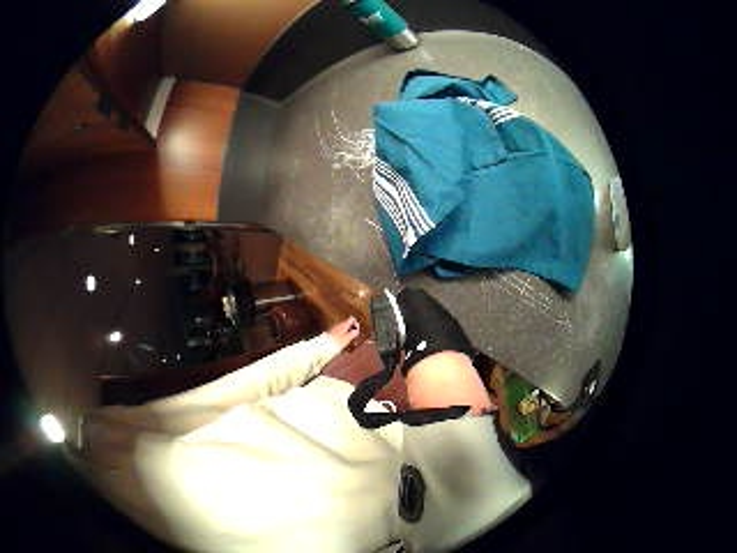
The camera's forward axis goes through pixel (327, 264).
measured distance point [470, 256] to point [208, 206] (inches) = 34.5
measured depth of point [300, 369] (inches) = 11.7
point [480, 238] range from camera (inches) = 6.9
far object point [208, 144] vs point [335, 155] = point [208, 144]
Distance (point [335, 155], point [300, 369]) (inches) = 18.8
depth reading for point [208, 206] (inches) = 26.1
